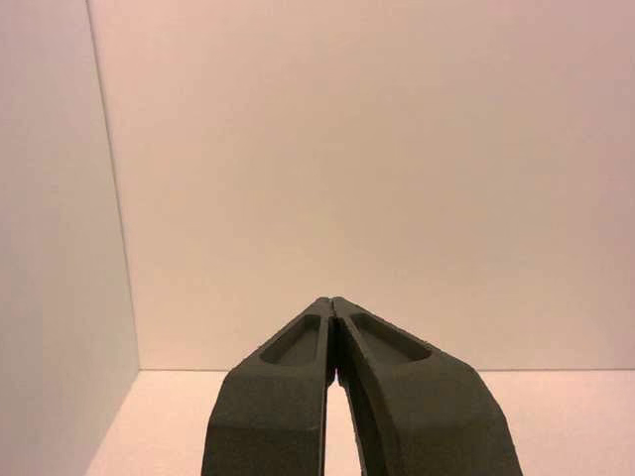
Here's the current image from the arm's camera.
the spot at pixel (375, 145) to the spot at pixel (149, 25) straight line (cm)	31.8
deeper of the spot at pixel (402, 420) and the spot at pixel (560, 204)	spot at pixel (560, 204)
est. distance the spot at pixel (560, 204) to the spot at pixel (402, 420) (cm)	61.0
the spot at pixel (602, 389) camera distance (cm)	65.5
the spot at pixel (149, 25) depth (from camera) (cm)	52.0
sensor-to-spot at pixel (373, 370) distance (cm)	8.9
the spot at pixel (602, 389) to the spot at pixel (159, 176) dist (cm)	72.1
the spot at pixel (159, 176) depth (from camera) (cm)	58.1
